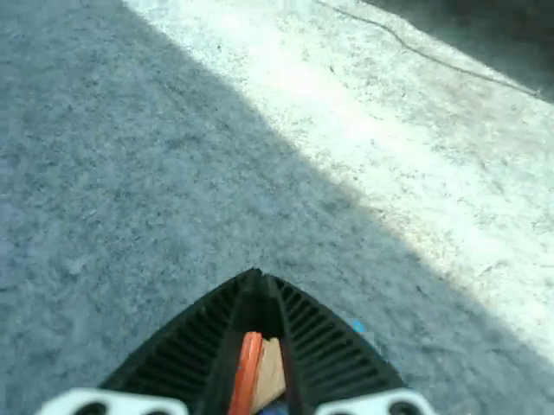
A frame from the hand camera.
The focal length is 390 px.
point (484,244) or point (157,73) farther away = point (157,73)
point (241,158) or point (528,366) farther away = point (241,158)
point (411,266) distance from lens (m) = 0.172
